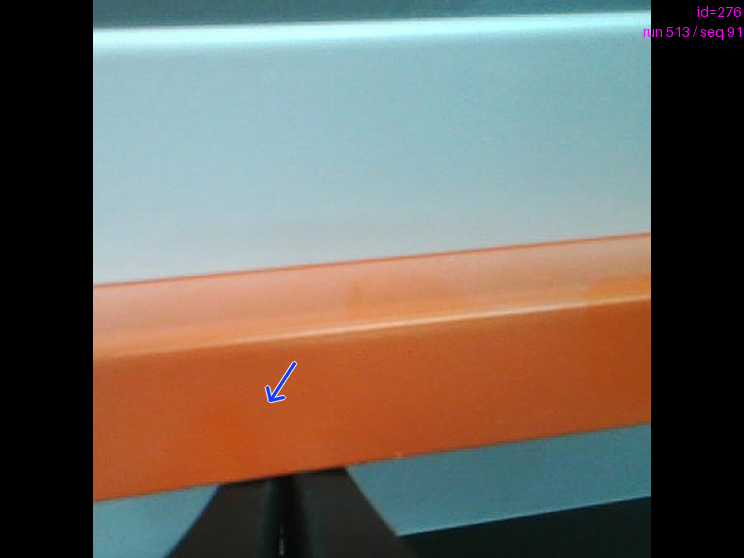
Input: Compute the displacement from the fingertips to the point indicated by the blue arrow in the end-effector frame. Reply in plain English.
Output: It's 0.2cm left, 2.5cm up and 1.8cm back.
